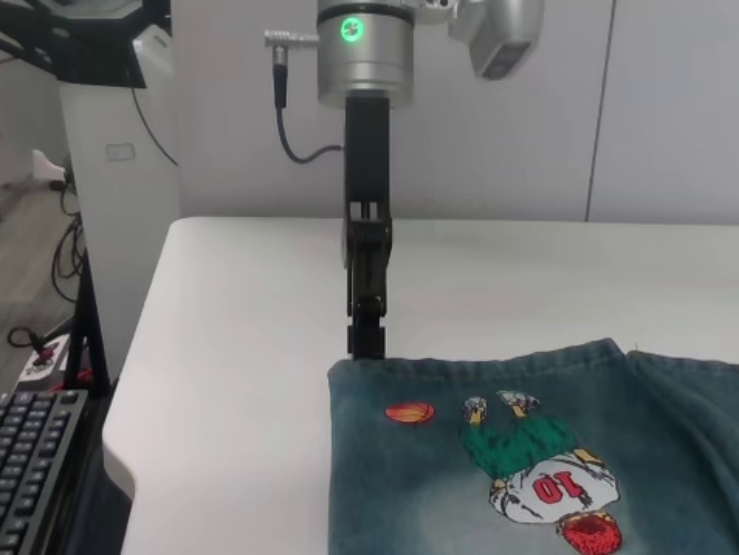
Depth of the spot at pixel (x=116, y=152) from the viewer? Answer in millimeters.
Roughly 1731mm from the viewpoint.
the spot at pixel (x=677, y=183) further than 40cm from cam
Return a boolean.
true
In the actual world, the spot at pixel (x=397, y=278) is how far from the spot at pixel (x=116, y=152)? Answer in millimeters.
Straight line: 1125mm.
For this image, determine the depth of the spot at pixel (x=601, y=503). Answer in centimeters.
Somewhere near 45.8cm.
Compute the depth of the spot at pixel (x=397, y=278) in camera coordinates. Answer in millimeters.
That's 740mm.
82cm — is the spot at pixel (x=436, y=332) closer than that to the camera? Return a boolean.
true
